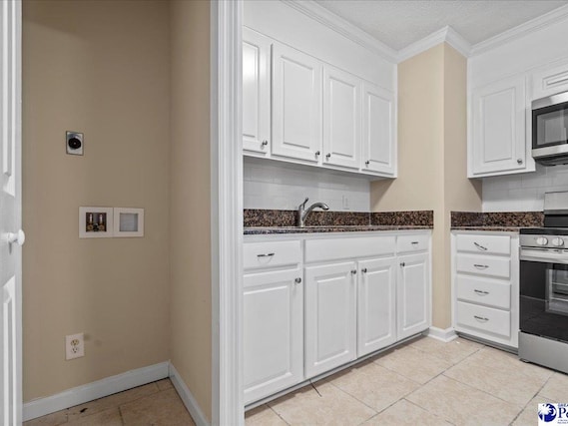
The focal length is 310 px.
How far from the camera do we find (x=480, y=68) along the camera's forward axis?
8.91 feet

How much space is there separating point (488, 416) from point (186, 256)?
5.54ft

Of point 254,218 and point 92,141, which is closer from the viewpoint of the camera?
point 92,141

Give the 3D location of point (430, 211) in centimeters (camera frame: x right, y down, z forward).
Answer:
(122, -2, 258)

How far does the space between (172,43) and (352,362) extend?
7.46 ft

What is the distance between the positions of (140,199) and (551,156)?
2.80 metres

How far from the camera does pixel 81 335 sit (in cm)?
163

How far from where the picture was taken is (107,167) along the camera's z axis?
1.73 metres

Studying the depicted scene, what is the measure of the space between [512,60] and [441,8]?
0.80 meters

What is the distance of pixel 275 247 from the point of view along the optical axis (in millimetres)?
1582

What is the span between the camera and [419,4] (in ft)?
7.25

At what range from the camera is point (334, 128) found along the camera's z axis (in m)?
2.41

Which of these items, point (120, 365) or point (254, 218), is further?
point (254, 218)

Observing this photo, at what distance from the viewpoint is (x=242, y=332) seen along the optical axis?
1274mm

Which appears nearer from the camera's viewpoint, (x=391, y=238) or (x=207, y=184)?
(x=207, y=184)

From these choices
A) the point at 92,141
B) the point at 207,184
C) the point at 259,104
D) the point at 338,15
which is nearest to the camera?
the point at 207,184

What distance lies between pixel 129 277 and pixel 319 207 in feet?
4.44

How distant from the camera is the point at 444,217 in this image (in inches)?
98.5

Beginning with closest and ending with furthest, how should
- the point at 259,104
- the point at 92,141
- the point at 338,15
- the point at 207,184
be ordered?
the point at 207,184, the point at 92,141, the point at 259,104, the point at 338,15

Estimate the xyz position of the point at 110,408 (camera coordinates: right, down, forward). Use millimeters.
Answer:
(-881, 992, 1583)

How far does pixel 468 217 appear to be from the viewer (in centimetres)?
273

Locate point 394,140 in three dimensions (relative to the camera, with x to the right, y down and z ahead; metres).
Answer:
(1.01, -0.67, 2.85)

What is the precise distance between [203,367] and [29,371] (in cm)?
88
